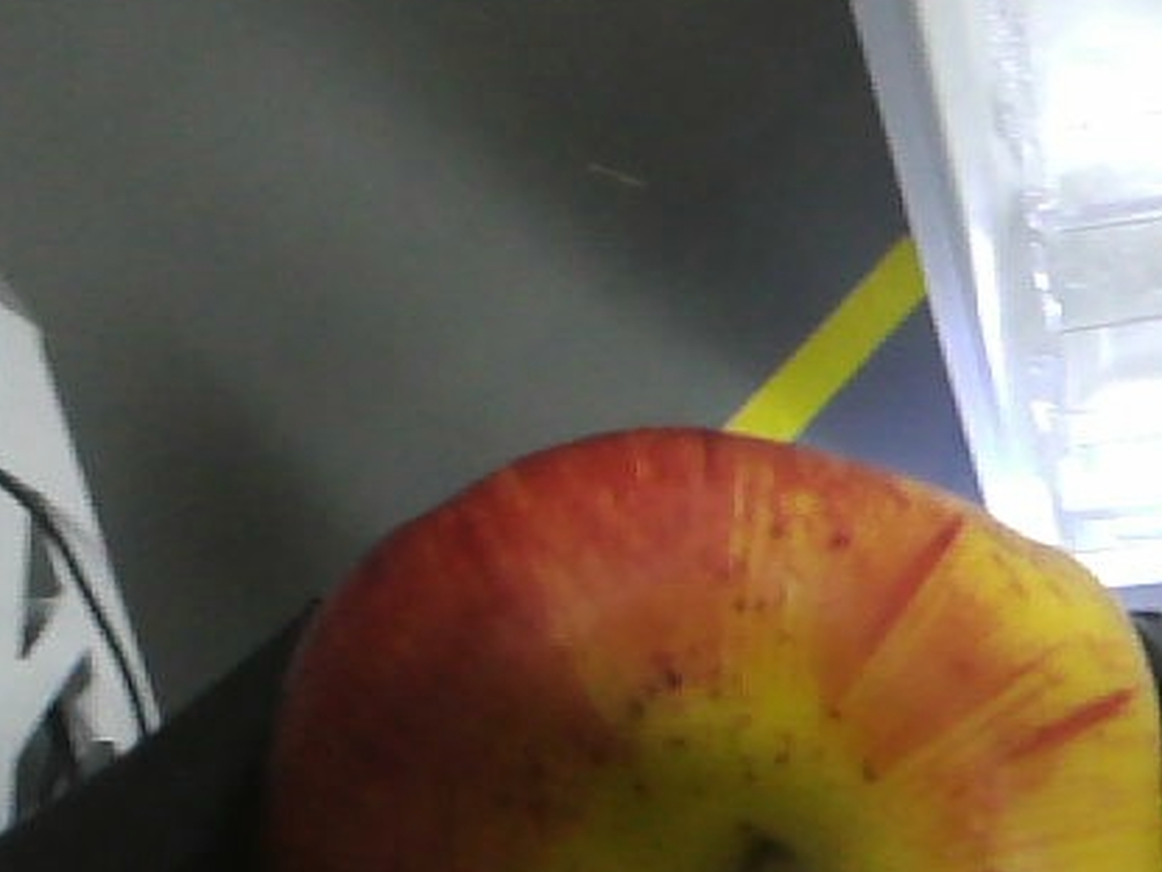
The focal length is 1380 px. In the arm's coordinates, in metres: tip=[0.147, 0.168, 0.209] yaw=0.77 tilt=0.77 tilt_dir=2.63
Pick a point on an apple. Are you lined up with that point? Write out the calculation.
Apple: pixel (724, 714)
Spot straight below the gripper: (743, 706)
Error right in the picture: about 0.008 m
Error up in the picture: about -0.005 m
Picture right, in the arm's axes = (cos(yaw), sin(yaw)) = (cos(0.77), sin(0.77)) = (0.718, 0.696)
Picture up, in the arm's axes = (-sin(yaw), cos(yaw)) = (-0.696, 0.718)
Move = error right * picture right + error up * picture up = 0.008 * (0.718, 0.696) + (-0.005) * (-0.696, 0.718) = (0.009, 0.002) m
Goal = tip + move = (0.147, 0.168) + (0.009, 0.002) = (0.156, 0.170) m
Length of the move = sqrt(0.009^2 + 0.002^2) = 0.009 m
Lined up (within 0.02 m)? 0.009 < 0.02, so yes
